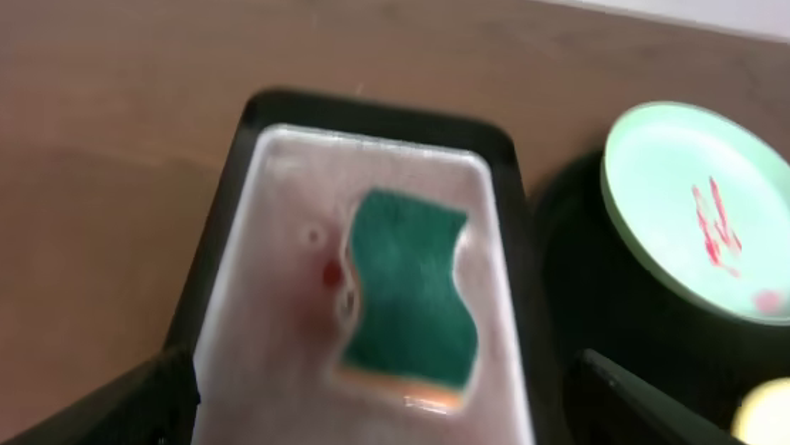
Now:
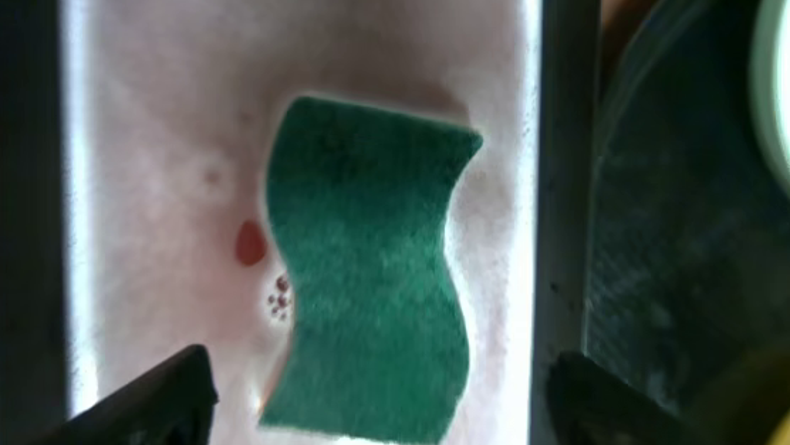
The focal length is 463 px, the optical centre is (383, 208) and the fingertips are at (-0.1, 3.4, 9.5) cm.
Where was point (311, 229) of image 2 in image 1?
[378, 248]
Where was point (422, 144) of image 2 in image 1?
[437, 217]
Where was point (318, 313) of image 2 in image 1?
[380, 296]
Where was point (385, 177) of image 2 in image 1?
[420, 226]
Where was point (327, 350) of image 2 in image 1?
[385, 319]
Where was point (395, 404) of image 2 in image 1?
[433, 357]
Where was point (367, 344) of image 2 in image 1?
[413, 316]
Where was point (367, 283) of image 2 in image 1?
[412, 278]
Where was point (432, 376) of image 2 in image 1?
[452, 340]
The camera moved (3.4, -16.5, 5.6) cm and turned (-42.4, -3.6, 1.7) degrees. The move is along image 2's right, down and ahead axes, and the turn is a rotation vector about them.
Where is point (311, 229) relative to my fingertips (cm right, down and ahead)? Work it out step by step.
In image 1: (378, 248)
Lens distortion: small
With the camera's turn undone = (378, 248) rotated by (42.4, 3.6, -1.7) degrees = (406, -147)
Parallax in y = -147 - 229 = -376 px
Pixels from centre = -147 - 208 = -355 px
Depth = (focal length * move down - pixels from centre * move ahead) / parallax = (463 * (-16.5) - (-355) * 5.6) / (-376) = (-7639.5 - (-1988)) / (-376) = -5651.5 / (-376) = 15.0 cm
Right of the camera = (x - centre x) * depth / focal length = (311 - 383) * 15.0 / 463 = -2.3 cm
Down from the camera = (y - centre y) * depth / focal length = (229 - 208) * 15.0 / 463 = 0.7 cm
Offset = (right, down, depth) - fingertips = (-2.3, 0.7, 15.0) - (-0.1, 3.4, 9.5) = (-2.2, -2.7, 5.5) cm
If I closed now, would that point be between the fingertips? no
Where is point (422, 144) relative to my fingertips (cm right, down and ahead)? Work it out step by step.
In image 1: (437, 217)
Lens distortion: small
With the camera's turn undone = (437, 217) rotated by (42.4, 3.6, -1.7) degrees = (485, -204)
Parallax in y = -204 - 144 = -348 px
Pixels from centre = -204 - 208 = -412 px
Depth = (focal length * move down - pixels from centre * move ahead) / parallax = (463 * (-16.5) - (-412) * 5.6) / (-348) = (-7639.5 - (-2307.2)) / (-348) = -5332.3 / (-348) = 15.3 cm
Right of the camera = (x - centre x) * depth / focal length = (422 - 383) * 15.3 / 463 = 1.3 cm
Down from the camera = (y - centre y) * depth / focal length = (144 - 208) * 15.3 / 463 = -2.1 cm
Offset = (right, down, depth) - fingertips = (1.3, -2.1, 15.3) - (-0.1, 3.4, 9.5) = (1.4, -5.5, 5.8) cm
If I closed now, would that point be between the fingertips? no
